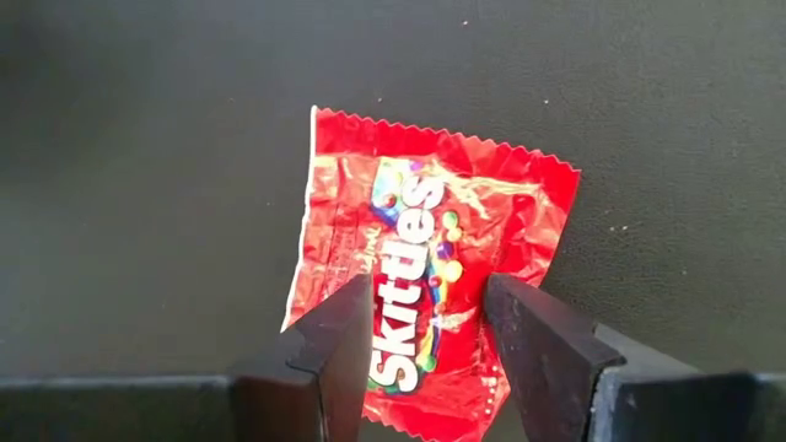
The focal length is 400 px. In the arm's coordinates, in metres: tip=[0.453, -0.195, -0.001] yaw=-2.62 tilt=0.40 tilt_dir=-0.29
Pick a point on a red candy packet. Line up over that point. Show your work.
Red candy packet: at (430, 247)
Spot straight below the gripper: (439, 288)
Error right in the picture: about -0.002 m
Error up in the picture: about 0.013 m
Picture right, in the arm's axes = (cos(yaw), sin(yaw)) = (cos(-2.62), sin(-2.62)) = (-0.867, -0.498)
Picture up, in the arm's axes = (-sin(yaw), cos(yaw)) = (0.498, -0.867)
Move = error right * picture right + error up * picture up = -0.002 * (-0.867, -0.498) + 0.013 * (0.498, -0.867) = (0.008, -0.010) m
Goal = tip + move = (0.453, -0.195) + (0.008, -0.010) = (0.461, -0.205) m
Distance to move = sqrt(0.008^2 + (-0.010)^2) = 0.013 m
Lined up to begin with (within 0.02 m)? 0.013 < 0.02, so yes
